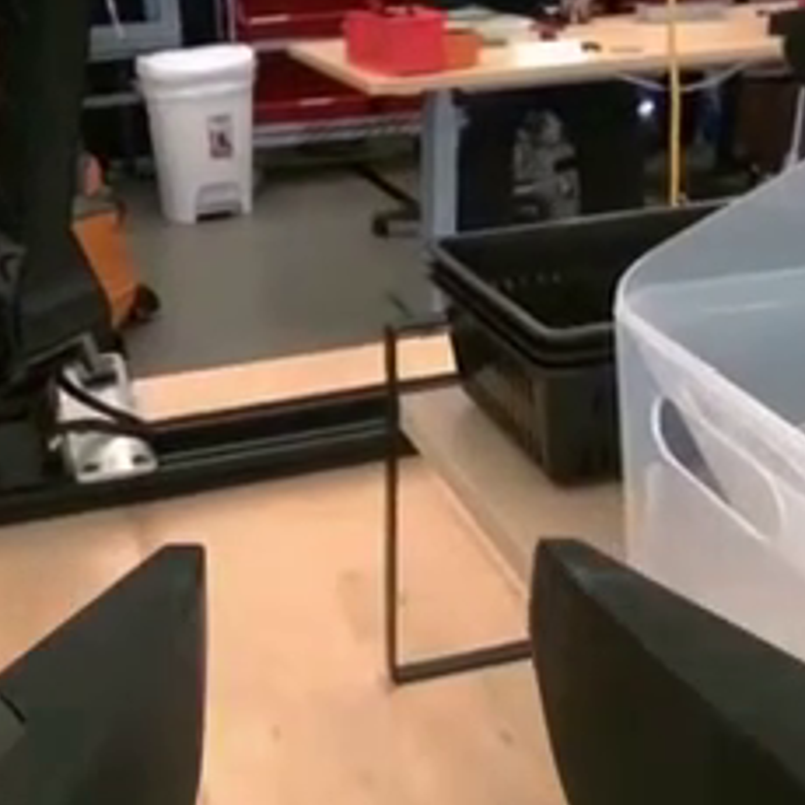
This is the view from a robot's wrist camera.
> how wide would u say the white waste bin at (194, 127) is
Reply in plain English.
Roughly 35 cm.
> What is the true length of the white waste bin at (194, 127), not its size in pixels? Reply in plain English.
55 cm.
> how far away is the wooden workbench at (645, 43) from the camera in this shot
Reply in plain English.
255 cm.
